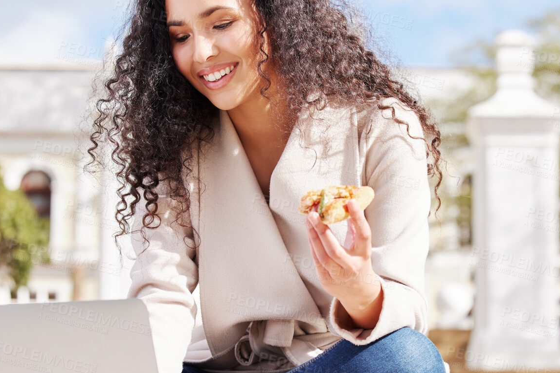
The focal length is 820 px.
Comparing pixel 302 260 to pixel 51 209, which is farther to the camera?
pixel 51 209

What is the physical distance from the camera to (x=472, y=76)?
16.4m

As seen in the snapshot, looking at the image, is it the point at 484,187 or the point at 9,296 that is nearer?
the point at 484,187

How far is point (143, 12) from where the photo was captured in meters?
2.20

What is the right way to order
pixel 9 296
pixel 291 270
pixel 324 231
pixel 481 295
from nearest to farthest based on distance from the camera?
1. pixel 324 231
2. pixel 291 270
3. pixel 481 295
4. pixel 9 296

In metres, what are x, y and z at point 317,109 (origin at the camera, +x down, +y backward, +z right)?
(-0.19, -2.08, 0.10)

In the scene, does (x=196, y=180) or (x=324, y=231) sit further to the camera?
(x=196, y=180)

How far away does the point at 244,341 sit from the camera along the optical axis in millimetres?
2086

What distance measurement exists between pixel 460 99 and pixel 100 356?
1577cm

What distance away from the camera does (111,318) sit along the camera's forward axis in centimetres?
133

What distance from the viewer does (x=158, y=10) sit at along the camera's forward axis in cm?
220

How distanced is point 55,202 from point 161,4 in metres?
19.2

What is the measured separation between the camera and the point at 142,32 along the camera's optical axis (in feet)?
7.31

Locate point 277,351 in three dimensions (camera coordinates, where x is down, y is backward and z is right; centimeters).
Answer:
(42, -205, -1)

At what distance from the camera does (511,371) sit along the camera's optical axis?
20.3 feet

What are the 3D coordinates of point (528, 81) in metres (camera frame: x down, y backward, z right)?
(-0.90, -6.99, 2.14)

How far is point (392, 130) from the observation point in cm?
200

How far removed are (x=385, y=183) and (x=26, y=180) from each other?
20.2 metres

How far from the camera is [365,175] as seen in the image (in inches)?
80.3

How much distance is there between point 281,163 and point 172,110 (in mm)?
341

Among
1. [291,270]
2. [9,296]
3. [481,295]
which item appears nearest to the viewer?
[291,270]

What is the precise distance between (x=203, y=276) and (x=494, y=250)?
5.20 metres

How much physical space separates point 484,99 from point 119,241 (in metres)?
13.0
